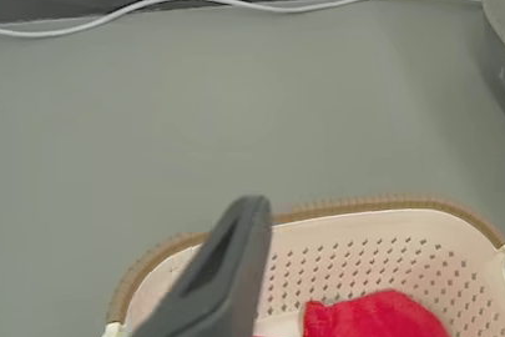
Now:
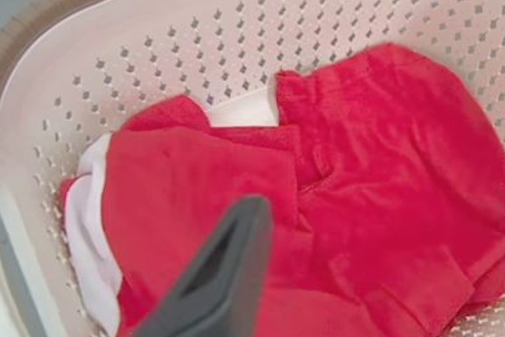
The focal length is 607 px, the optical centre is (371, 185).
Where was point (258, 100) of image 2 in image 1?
[290, 320]
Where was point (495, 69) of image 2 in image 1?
[467, 318]
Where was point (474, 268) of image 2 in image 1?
out of view
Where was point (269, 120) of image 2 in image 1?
[296, 336]
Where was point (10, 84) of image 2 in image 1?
[143, 283]
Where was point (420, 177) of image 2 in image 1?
out of view
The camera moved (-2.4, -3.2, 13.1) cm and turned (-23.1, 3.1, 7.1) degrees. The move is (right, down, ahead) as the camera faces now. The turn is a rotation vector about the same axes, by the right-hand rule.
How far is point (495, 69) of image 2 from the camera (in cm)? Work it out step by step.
In image 1: (467, 318)
Lens distortion: small
Without the rotation = (467, 318) rotated by (23.1, -3.1, -7.1) degrees = (433, 60)
Parallax in x = 433 - 495 = -62 px
Pixels from centre = 433 - 371 = 62 px
Depth = (focal length * move right - pixels from centre * move ahead) / parallax = (607 * (-2.4) - 62 * 13.1) / (-62) = (-1456.8 - 812.2) / (-62) = -2269 / (-62) = 36.6 cm
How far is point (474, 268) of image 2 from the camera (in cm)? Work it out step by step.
In image 1: out of view, so can't triangulate
Estimated depth ≈ 33.0 cm
